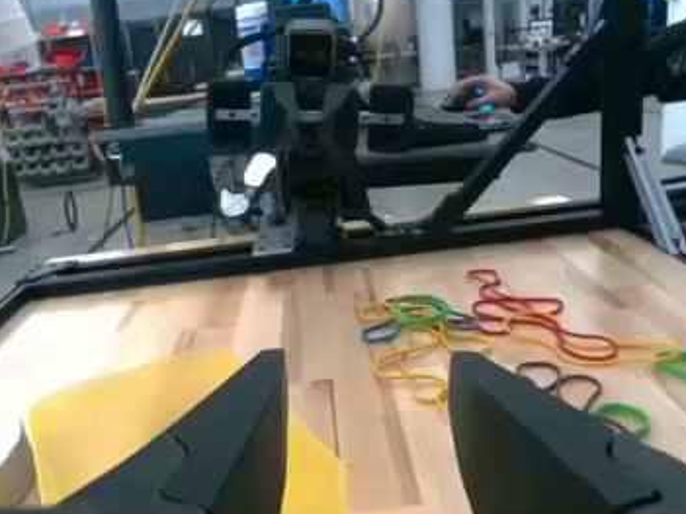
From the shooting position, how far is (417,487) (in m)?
0.30

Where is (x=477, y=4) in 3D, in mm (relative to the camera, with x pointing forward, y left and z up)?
(2940, -613, 1153)

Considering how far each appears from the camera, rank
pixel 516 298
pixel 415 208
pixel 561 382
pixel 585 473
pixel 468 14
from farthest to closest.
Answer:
pixel 468 14 → pixel 415 208 → pixel 516 298 → pixel 561 382 → pixel 585 473

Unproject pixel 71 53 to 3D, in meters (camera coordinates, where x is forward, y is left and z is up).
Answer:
(3.120, 1.367, 1.021)

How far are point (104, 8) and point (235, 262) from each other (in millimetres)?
680

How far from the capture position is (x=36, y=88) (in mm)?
3200

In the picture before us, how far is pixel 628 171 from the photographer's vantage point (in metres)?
0.62

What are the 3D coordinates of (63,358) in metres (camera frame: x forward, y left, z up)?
(0.435, 0.198, -0.072)

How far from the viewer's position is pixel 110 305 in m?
0.51

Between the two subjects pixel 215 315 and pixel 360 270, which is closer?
pixel 215 315

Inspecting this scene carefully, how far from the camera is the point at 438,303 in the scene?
1.499 ft

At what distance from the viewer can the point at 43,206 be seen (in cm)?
350.6

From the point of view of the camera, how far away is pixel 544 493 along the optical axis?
0.237ft

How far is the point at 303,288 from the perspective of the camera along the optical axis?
0.51 meters

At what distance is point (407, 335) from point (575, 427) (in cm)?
34.6

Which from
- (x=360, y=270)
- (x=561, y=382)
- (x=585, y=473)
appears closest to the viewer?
(x=585, y=473)

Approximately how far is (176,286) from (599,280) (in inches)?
13.07

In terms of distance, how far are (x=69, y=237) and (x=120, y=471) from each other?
3.27 m

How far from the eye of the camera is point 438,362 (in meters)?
0.39

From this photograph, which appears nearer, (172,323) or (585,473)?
(585,473)

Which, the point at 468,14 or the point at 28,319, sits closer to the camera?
the point at 28,319

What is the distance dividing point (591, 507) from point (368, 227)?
546 mm

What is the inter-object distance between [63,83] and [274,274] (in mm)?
3131
